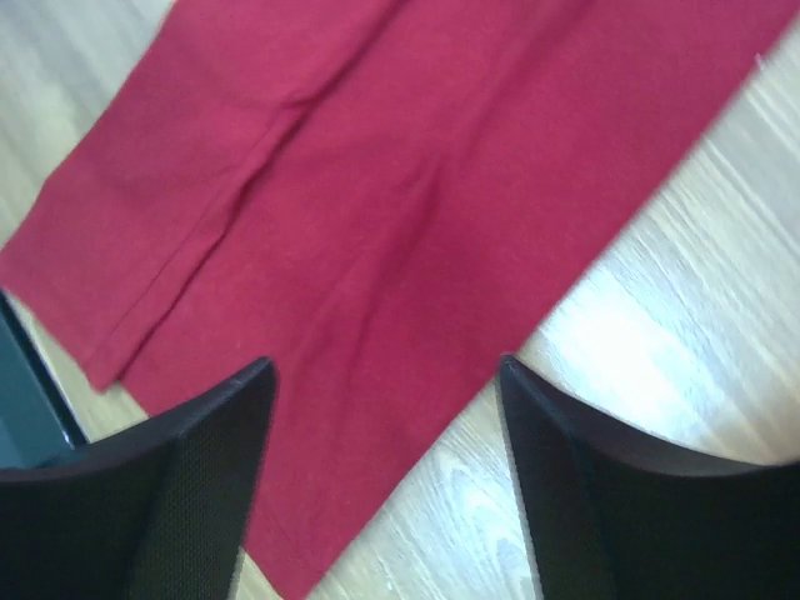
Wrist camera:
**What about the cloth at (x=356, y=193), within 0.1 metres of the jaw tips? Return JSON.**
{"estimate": false}

